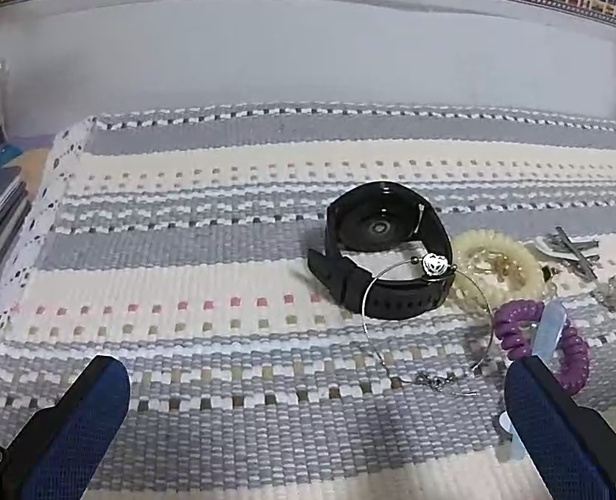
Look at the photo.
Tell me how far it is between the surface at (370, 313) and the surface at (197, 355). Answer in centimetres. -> 8.1
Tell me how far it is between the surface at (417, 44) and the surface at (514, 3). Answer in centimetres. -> 10.8
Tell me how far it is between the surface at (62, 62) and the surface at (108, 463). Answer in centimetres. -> 34.1
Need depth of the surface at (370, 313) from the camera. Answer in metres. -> 0.208
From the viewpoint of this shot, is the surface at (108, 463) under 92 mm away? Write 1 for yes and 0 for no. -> 0
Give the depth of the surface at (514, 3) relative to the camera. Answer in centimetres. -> 34.6
